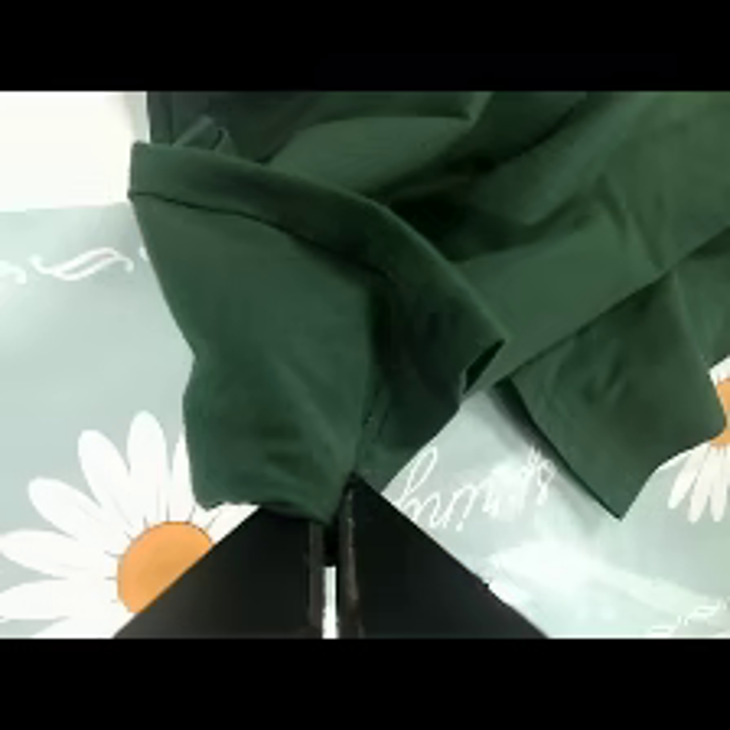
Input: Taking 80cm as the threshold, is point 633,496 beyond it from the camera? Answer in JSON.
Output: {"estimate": false}
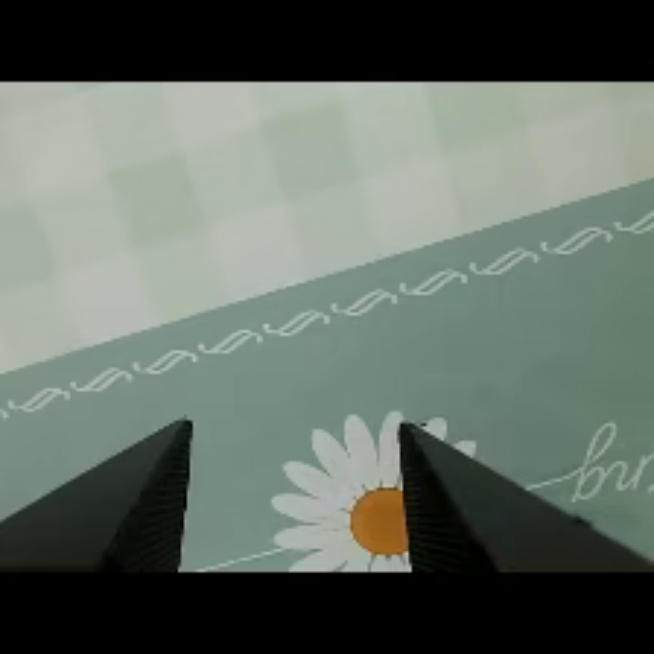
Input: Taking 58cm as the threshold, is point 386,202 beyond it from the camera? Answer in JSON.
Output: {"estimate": false}
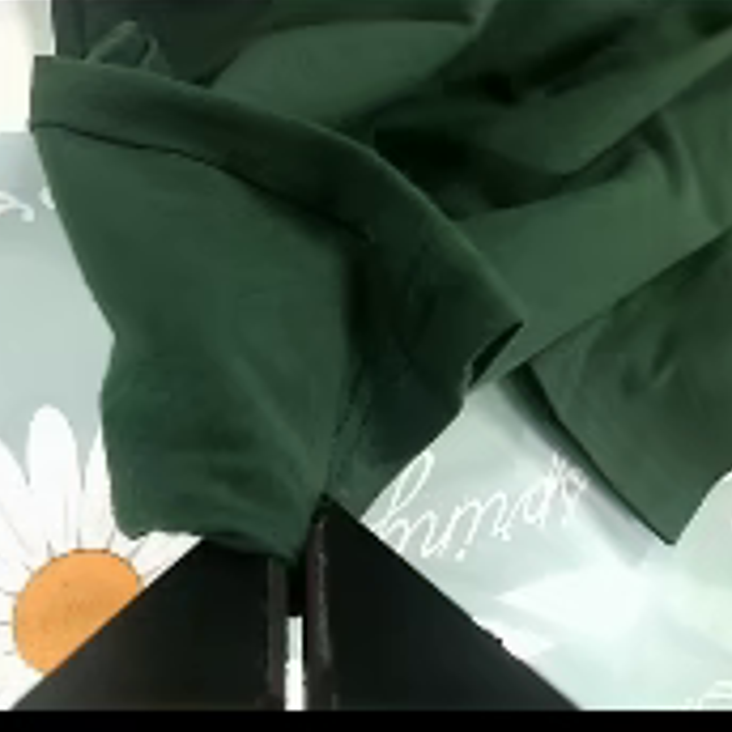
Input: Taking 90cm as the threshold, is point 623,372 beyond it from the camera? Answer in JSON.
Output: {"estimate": false}
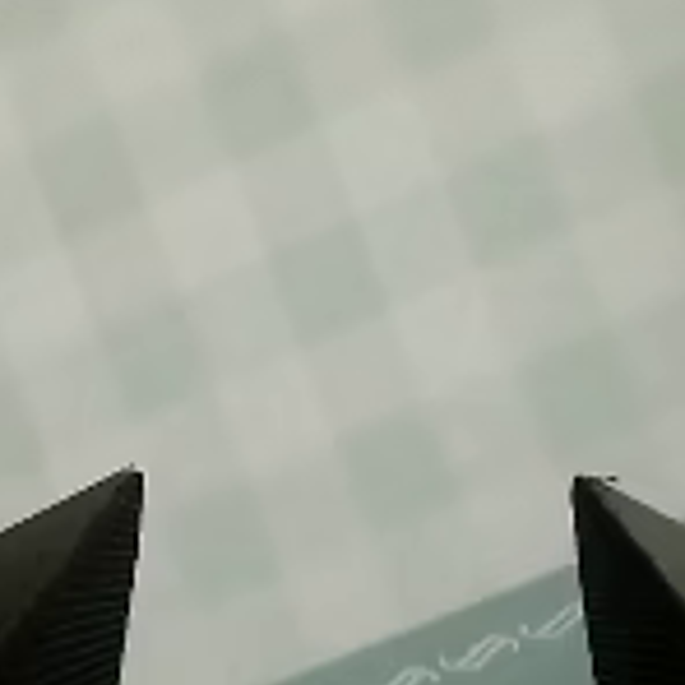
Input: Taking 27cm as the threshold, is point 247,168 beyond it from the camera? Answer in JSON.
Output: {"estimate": true}
